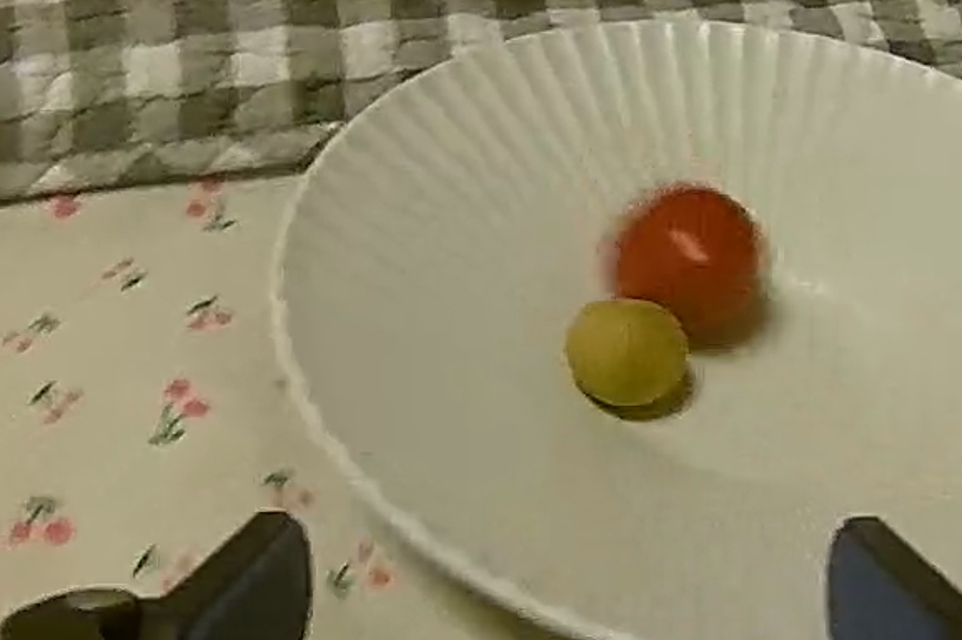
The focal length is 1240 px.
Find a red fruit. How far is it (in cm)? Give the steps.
Position in the image: (691, 245)
Opposite edges: (629, 219), (758, 299)
Apparent size = √((758 − 629)² + (299 − 219)²) = 152 px
Actual size ≈ 3.5 cm
Depth = focal length × actual size / apparent size = 1240 × 3.5 / 152 = 28.6 cm
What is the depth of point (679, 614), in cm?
20.0
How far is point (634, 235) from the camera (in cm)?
28.7
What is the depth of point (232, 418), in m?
0.265
